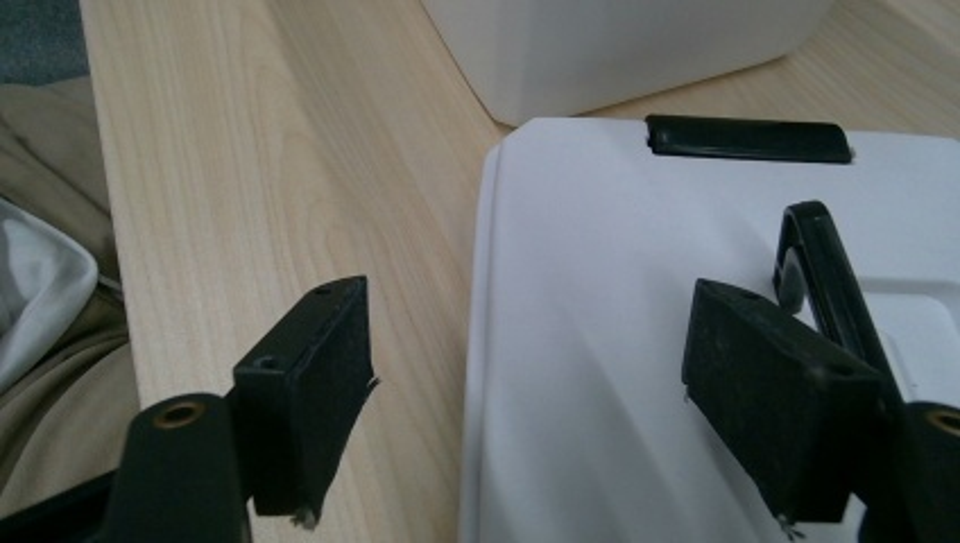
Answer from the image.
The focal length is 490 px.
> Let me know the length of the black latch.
7 cm
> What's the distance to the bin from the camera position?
18 cm
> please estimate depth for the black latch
17 cm
